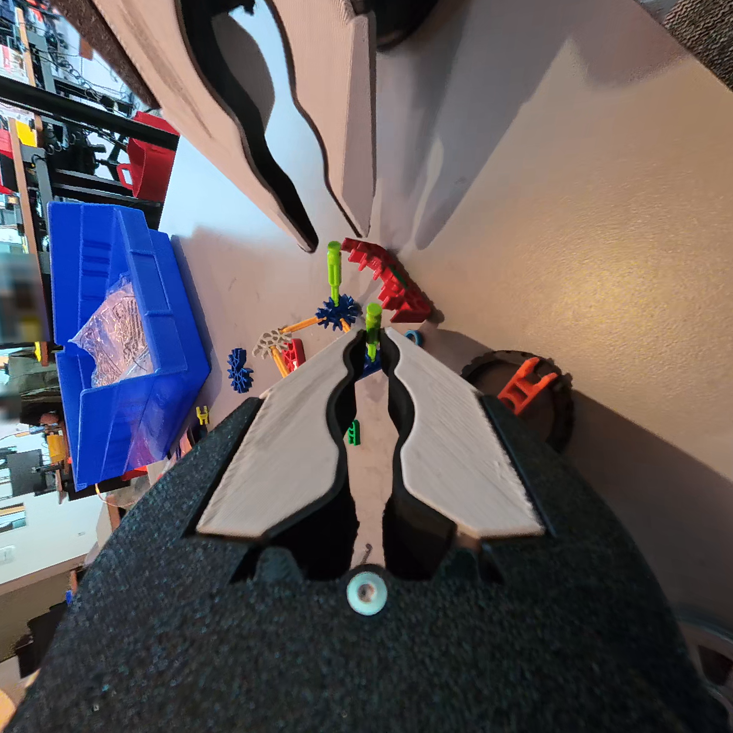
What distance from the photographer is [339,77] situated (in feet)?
0.321

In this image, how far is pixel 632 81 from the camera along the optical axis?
9.9 cm

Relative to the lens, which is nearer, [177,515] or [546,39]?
[177,515]

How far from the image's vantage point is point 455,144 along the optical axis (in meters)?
0.141

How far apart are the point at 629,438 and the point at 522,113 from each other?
0.373 ft

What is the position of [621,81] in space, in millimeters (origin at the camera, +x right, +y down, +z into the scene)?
(74, -82, 101)

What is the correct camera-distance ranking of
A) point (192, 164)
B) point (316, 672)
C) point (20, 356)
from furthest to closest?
point (20, 356), point (192, 164), point (316, 672)

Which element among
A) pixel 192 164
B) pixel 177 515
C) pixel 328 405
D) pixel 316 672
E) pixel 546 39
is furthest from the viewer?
pixel 192 164

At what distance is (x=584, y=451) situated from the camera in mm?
115

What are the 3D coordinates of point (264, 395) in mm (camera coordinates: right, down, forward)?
(-29, 8, 99)

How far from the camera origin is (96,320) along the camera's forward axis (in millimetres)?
418

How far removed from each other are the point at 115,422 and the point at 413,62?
0.382m

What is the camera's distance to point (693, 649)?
3.72 inches

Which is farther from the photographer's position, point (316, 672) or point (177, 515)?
point (177, 515)

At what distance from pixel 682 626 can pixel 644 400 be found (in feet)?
0.207

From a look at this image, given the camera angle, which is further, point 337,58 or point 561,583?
point 337,58

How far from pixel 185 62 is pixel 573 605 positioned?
0.516 feet

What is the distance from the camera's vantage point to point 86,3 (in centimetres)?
9.7

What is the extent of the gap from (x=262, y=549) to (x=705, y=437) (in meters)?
0.115

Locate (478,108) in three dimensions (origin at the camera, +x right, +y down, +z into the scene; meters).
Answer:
(0.042, -0.097, 0.133)

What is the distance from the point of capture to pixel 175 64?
0.103m

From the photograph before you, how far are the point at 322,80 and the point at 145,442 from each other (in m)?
0.458

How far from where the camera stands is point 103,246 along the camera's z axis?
399 millimetres
